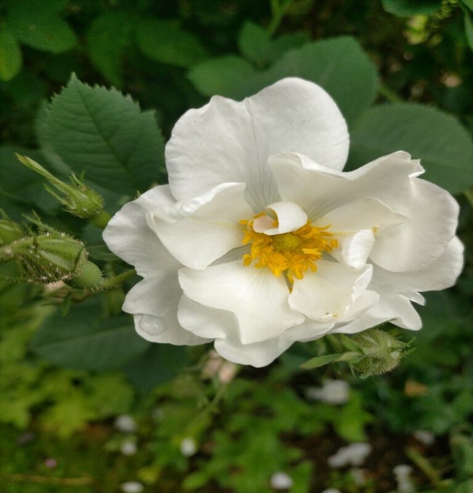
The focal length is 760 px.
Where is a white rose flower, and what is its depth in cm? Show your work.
Pixel: (281, 231)
Edges: (106, 239), (456, 221)
Size in the image = √((456 - 106)² + (239 - 221)²) = 350 px
Physical size ≈ 7.1 cm
Distance = focal length · physical size / size in the image = 760 · 7.1 / 350 = 15.4 cm
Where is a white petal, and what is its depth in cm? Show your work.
Pixel: (380, 187)
Edges: (270, 161), (452, 233)
Size in the image = √((452 - 270)² + (233 - 161)²) = 196 px
Physical size ≈ 4.0 cm
Distance = focal length · physical size / size in the image = 760 · 4.0 / 196 = 15.5 cm
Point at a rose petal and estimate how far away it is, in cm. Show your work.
Pixel: (254, 139)
Edges: (167, 165), (340, 113)
Size in the image = √((340 - 167)² + (165 - 113)²) = 181 px
Physical size ≈ 3.6 cm
Distance = focal length · physical size / size in the image = 760 · 3.6 / 181 = 15.1 cm
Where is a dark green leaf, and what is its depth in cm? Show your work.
Pixel: (103, 137)
Edges: (52, 102), (157, 173)
Size in the image = √((157 - 52)² + (173 - 102)²) = 127 px
Physical size ≈ 2.9 cm
Distance = focal length · physical size / size in the image = 760 · 2.9 / 127 = 17.4 cm
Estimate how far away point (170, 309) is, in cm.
15.7
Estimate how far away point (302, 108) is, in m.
0.15
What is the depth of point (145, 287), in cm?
15.5
